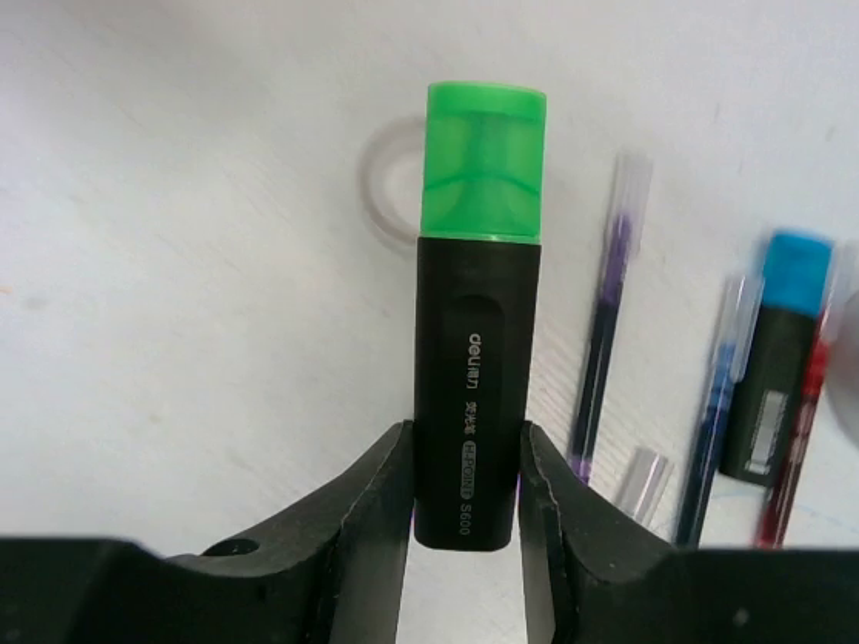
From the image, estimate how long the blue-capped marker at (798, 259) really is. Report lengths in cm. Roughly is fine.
10
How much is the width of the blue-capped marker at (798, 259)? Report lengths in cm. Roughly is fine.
2
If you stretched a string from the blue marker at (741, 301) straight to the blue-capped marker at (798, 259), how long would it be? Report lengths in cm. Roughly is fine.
3
